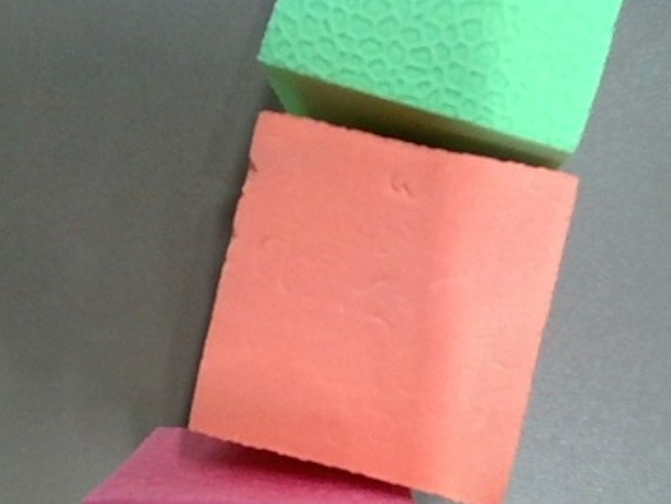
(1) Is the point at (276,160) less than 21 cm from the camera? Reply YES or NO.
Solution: YES
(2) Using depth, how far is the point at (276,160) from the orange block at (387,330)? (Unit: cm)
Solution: 3.7 cm
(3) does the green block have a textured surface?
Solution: yes, a pebbled pattern
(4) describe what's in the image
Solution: Three foam-like blocks, one green with a textured face, one salmon-orange and one pink, sit in a rough line against a plain grey surface.
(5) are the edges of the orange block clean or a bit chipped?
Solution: a bit chipped
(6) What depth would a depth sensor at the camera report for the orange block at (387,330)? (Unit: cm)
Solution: 12.9 cm
